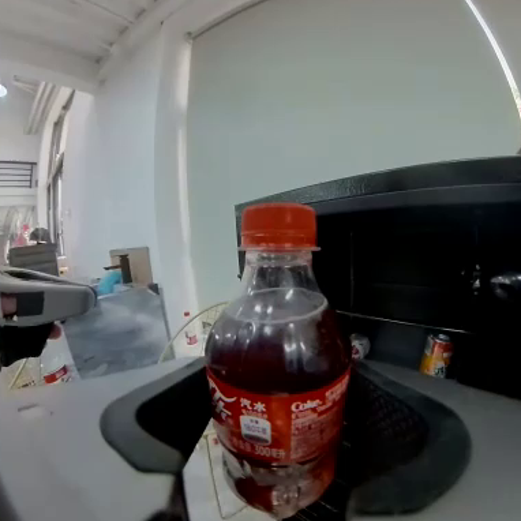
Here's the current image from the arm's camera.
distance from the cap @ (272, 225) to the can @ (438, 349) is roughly 18.1 inches
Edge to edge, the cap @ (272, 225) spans 0.6 inches.
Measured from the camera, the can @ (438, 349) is 13.3 inches away.
